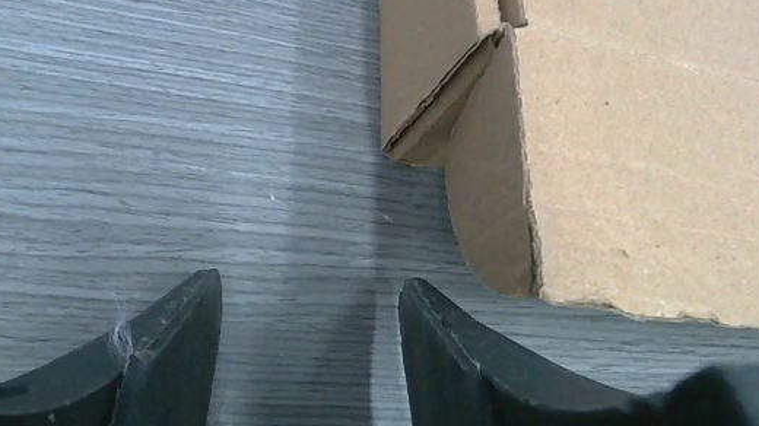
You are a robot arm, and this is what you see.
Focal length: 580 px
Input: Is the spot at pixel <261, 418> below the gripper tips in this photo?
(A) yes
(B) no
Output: (A) yes
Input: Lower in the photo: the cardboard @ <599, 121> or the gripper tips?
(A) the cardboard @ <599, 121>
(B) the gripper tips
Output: (B) the gripper tips
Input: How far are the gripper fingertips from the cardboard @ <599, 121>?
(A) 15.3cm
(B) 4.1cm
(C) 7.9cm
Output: (C) 7.9cm
